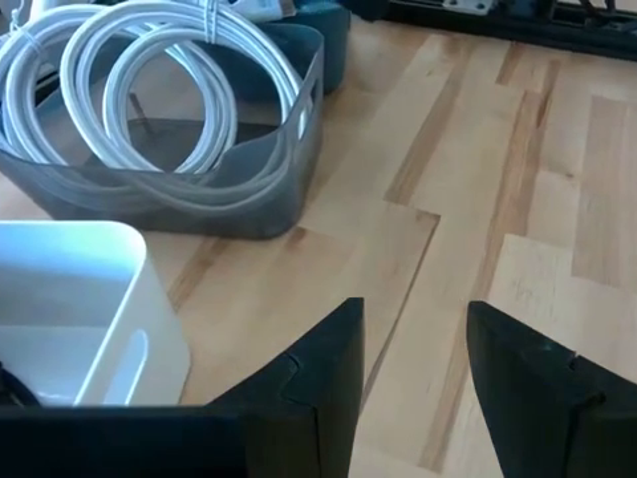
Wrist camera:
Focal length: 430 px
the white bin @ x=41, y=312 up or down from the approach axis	down
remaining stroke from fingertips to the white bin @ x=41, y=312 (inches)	4.1
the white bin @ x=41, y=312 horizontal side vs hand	left
